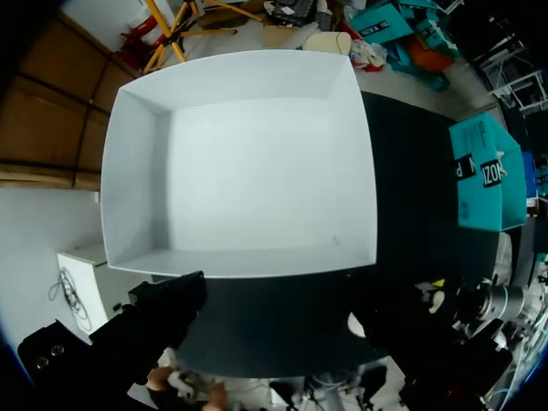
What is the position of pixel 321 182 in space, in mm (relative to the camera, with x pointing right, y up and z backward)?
(87, 43, -344)

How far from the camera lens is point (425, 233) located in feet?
1.142

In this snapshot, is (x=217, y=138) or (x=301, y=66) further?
(x=217, y=138)

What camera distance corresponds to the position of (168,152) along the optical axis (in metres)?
0.339

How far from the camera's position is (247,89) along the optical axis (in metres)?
0.301

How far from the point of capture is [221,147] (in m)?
0.340

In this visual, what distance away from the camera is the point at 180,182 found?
0.340m

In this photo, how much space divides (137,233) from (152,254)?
1.91 inches

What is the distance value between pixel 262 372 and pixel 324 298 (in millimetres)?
261

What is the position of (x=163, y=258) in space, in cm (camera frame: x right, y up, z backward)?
(-18.4, -8.7, -27.8)

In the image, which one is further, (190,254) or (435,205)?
(435,205)

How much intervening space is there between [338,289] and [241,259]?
0.211 m

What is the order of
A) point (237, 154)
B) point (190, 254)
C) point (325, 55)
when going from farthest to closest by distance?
point (237, 154), point (190, 254), point (325, 55)

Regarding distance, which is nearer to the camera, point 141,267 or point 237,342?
point 141,267

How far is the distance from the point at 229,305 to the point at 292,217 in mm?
216

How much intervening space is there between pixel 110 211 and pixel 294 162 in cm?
32.6

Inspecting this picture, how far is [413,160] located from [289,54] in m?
0.343

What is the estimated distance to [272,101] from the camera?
0.341 m

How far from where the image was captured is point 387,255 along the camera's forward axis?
0.347 m

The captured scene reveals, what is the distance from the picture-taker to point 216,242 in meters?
0.342

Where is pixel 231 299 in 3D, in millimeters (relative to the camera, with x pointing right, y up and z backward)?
(-84, -184, -343)

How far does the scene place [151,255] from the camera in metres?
0.290

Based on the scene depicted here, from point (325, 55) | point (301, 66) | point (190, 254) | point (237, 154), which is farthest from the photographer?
point (237, 154)
